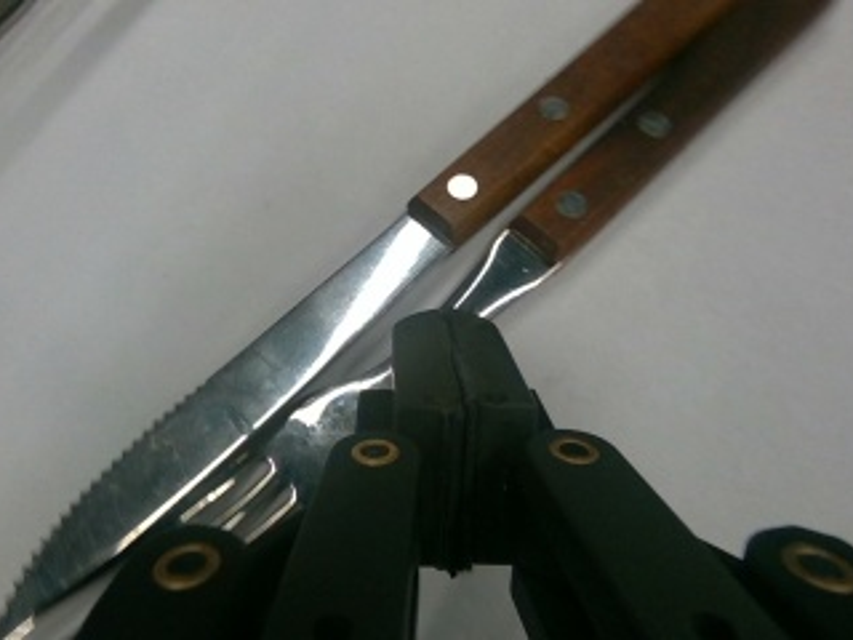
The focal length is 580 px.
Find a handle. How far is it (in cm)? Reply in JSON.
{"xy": [579, 201], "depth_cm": 11.3}
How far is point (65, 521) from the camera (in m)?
0.11
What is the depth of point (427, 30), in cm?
14.2
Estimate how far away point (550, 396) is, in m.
0.11
